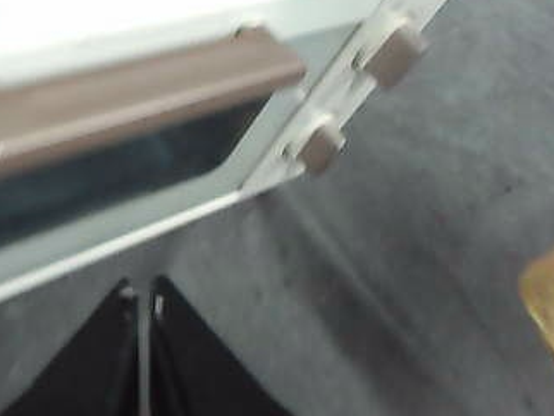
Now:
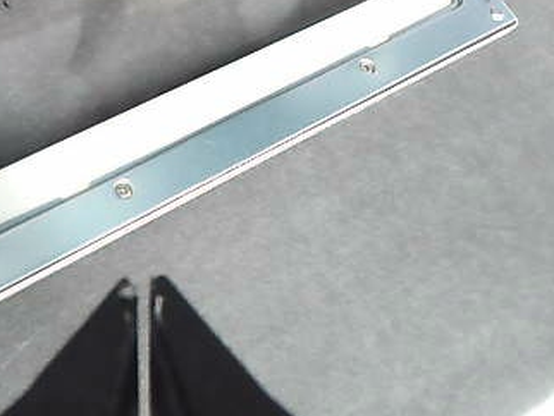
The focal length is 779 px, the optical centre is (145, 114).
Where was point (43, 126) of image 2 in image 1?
out of view
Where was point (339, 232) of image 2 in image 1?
out of view
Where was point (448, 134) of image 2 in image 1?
out of view
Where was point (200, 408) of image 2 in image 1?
on the gripper
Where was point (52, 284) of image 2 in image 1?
out of view
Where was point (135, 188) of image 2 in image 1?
out of view
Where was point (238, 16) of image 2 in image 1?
out of view
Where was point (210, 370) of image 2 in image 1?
on the gripper
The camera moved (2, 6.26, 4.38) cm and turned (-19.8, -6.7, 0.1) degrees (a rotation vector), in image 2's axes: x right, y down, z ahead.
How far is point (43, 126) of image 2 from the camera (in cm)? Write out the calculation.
In image 1: out of view, so can't triangulate
Depth by eye: about 32.5 cm
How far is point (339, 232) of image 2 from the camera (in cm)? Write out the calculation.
In image 1: out of view, so can't triangulate
Depth by eye: about 34.2 cm
